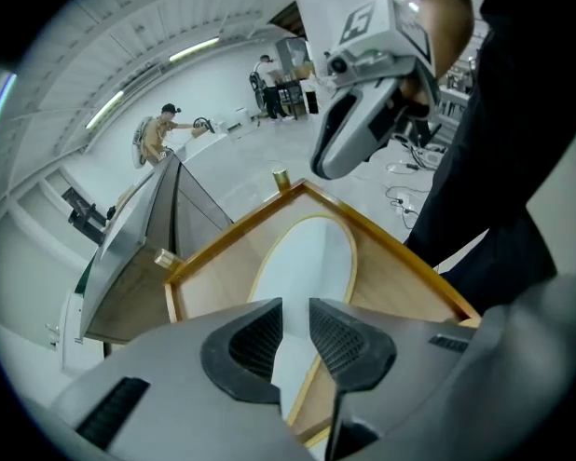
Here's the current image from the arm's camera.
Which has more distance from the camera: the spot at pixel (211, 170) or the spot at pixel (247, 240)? The more distant is the spot at pixel (211, 170).
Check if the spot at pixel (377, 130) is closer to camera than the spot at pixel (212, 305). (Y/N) Y
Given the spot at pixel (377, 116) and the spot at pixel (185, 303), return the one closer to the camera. The nearer one is the spot at pixel (377, 116).
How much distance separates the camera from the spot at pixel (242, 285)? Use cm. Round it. Roughly 16 centimeters.
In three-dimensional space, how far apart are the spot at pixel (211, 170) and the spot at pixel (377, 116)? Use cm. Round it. roughly 165 centimeters
